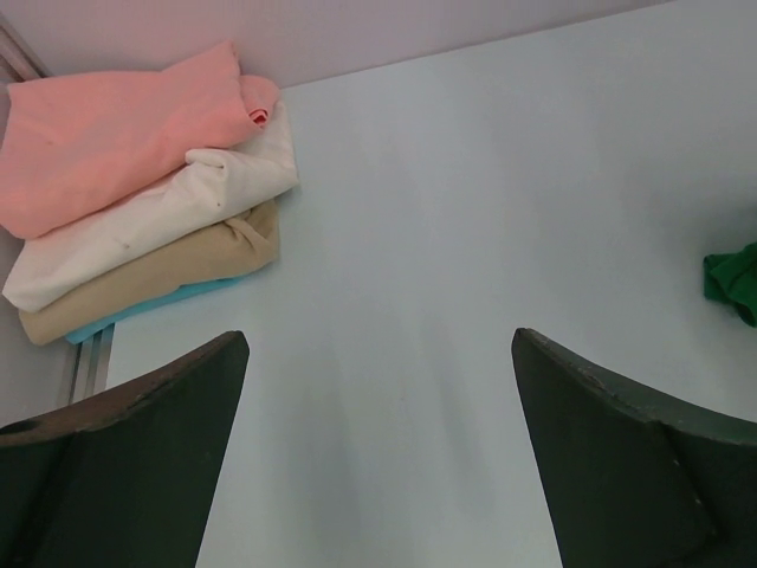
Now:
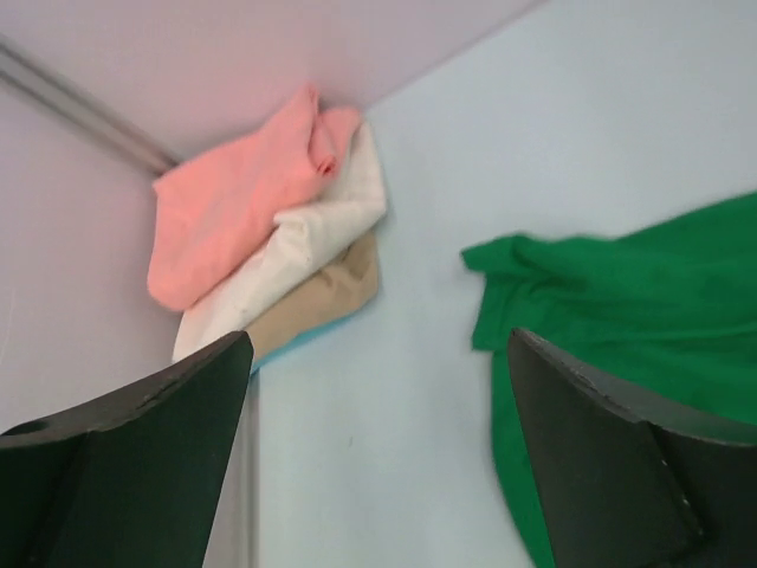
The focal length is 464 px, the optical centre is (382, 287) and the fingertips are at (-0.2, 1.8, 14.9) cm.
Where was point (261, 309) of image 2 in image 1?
[149, 248]
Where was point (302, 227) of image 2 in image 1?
[221, 169]
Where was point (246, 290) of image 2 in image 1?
[136, 223]
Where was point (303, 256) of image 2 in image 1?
[215, 199]
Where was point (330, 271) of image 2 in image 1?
[235, 225]
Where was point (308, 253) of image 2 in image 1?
[220, 198]
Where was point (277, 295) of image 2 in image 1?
[173, 235]
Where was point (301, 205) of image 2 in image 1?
[219, 148]
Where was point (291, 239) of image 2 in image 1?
[206, 178]
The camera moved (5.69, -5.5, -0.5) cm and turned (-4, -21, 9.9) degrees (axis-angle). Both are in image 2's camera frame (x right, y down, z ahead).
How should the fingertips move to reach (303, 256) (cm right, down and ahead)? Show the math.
Same point in image 1: (215, 199)
Lens distortion: small
Corrected for the turn = (215, 199) rotated by (4, 21, -9.9) degrees = (376, 186)
Parallax in x = 376 - 303 = 73 px
Pixels from centre = 376 - 382 = -6 px
Depth = (focal length * move right - pixels from centre * move ahead) / parallax = (464 * 5.69 - (-6) * (-0.5)) / 73 = (2640.16 - 3) / 73 = 2637.16 / 73 = 36.1 cm
Right of the camera = (x - centre x) * depth / focal length = (303 - 382) * 36.1 / 464 = -6.1 cm
Down from the camera = (y - centre y) * depth / focal length = (256 - 287) * 36.1 / 464 = -2.4 cm
From the fingertips = (right, down, depth) - fingertips = (-6.1, -2.4, 36.1) - (-0.2, 1.8, 14.9) = (-5.9, -4.2, 21.2) cm
Would the fingertips close on that exact spot? no
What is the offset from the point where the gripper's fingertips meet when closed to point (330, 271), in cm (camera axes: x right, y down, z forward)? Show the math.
Same point in image 1: (235, 225)
Lens distortion: small
Corrected for the turn = (235, 225) rotated by (4, 21, -9.9) degrees = (398, 206)
Parallax in x = 398 - 330 = 68 px
Pixels from centre = 398 - 382 = 16 px
Depth = (focal length * move right - pixels from centre * move ahead) / parallax = (464 * 5.69 - 16 * (-0.5)) / 68 = (2640.16 - (-8)) / 68 = 2648.16 / 68 = 38.9 cm
Right of the camera = (x - centre x) * depth / focal length = (330 - 382) * 38.9 / 464 = -4.4 cm
Down from the camera = (y - centre y) * depth / focal length = (271 - 287) * 38.9 / 464 = -1.3 cm
From the fingertips = (right, down, depth) - fingertips = (-4.4, -1.3, 38.9) - (-0.2, 1.8, 14.9) = (-4.2, -3.1, 24.0) cm
Would the fingertips close on that exact spot? no
